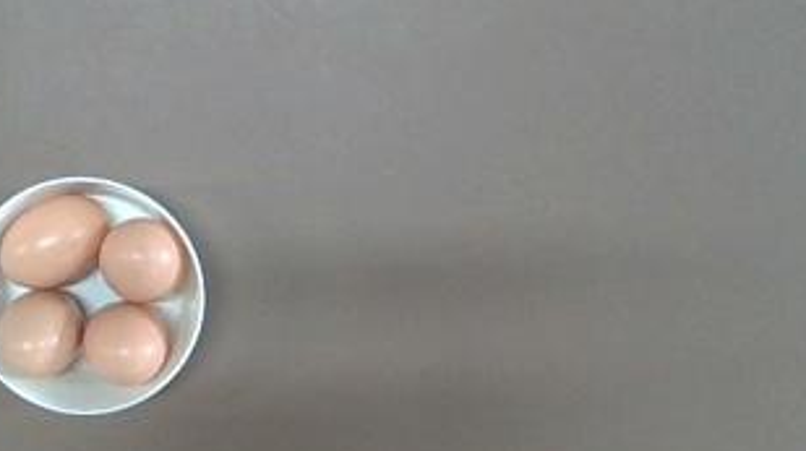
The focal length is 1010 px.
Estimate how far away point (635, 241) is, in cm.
54.4
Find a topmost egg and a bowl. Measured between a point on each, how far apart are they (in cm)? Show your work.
Topmost egg: at (53, 243), depth ≈ 50.4 cm
Bowl: at (76, 392), depth ≈ 51.5 cm
Offset in the image plane ≈ 7.6 cm
Depth offset = 51.5 − 50.4 = 1.1 cm
Distance = √(offset in the image plane² + depth offset²) = √(7.6² + 1.1²) = 7.7 cm
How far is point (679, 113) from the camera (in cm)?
53.5
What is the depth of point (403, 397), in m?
0.555
